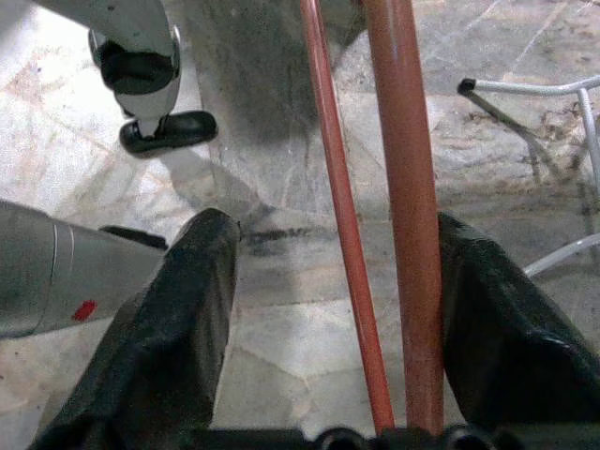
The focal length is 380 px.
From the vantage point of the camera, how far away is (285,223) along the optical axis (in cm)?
79.7

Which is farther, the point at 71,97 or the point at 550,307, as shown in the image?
the point at 71,97

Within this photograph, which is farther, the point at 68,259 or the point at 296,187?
the point at 296,187

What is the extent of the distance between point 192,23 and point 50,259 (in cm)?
73.0

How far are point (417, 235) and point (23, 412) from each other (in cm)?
86.9

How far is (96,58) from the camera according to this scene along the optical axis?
0.416 metres

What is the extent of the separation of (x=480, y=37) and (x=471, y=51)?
47 millimetres

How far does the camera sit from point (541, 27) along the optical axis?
3.212ft

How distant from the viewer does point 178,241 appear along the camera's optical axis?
79 mm

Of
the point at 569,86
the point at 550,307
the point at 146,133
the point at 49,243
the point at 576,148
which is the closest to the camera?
the point at 550,307

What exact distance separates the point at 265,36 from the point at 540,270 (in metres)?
0.793

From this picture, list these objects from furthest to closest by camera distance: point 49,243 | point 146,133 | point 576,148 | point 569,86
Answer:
1. point 576,148
2. point 569,86
3. point 146,133
4. point 49,243

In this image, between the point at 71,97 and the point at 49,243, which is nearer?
the point at 49,243

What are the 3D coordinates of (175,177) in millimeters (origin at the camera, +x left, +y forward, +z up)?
(247, 767, 89)

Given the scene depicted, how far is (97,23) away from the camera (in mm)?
334

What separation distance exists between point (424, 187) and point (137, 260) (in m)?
0.319

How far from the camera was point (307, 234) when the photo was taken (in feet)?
2.633

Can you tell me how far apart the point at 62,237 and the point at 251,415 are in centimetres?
62.1

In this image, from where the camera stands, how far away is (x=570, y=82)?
0.975 metres

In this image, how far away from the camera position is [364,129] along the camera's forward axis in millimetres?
854

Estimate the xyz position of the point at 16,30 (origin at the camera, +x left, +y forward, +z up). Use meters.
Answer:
(0.559, 0.762, 0.379)

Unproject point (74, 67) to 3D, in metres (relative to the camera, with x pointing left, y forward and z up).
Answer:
(0.450, 0.768, 0.309)

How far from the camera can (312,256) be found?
800mm
